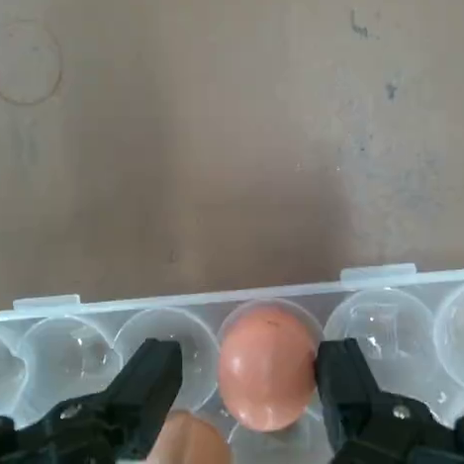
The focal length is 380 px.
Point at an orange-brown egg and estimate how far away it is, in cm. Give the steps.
Location: (267, 363)
Endpoints: (269, 300), (269, 432)
Span in pixels = 432 - 300 = 132 px
Actual span: about 5.0 cm
Distance from the camera = focal length * actual span / span in pixels = 380 * 5.0 / 132 = 14.4 cm
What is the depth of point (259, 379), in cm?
14.3
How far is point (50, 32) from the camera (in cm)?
19.5
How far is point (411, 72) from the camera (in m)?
0.182
